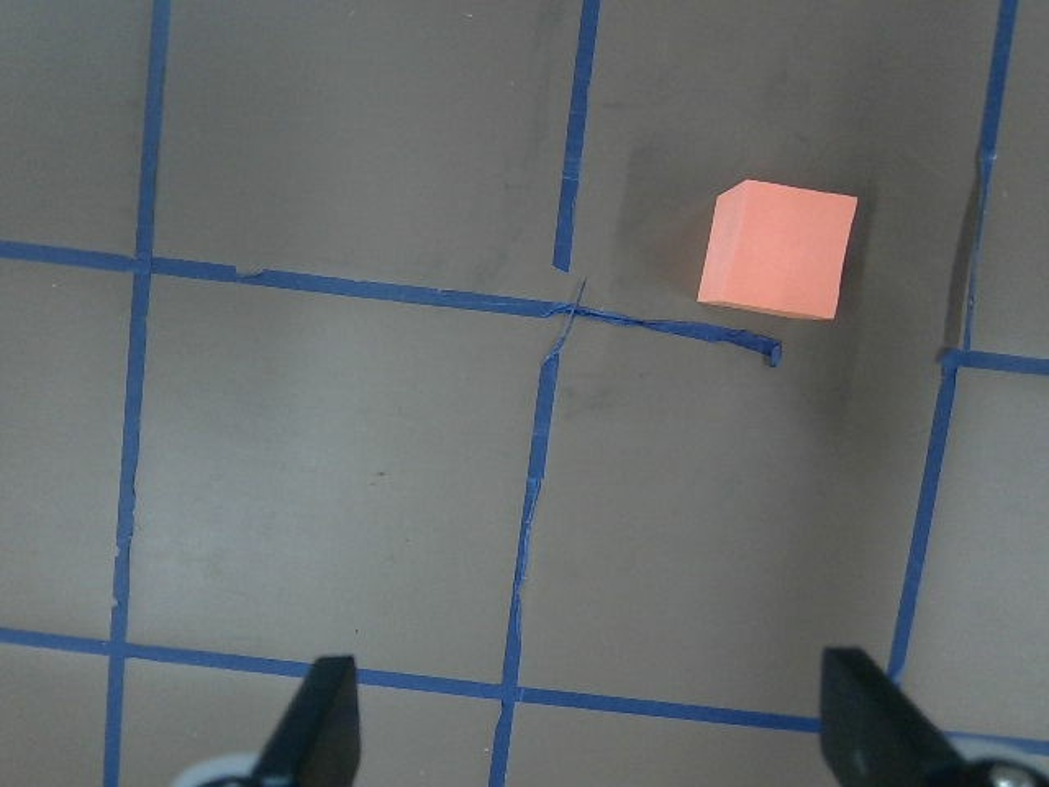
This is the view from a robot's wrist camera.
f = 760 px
Input: Set the gripper width for the orange block at column 777, row 236: how wide is it? Roughly is fine.
Output: ~72 millimetres.
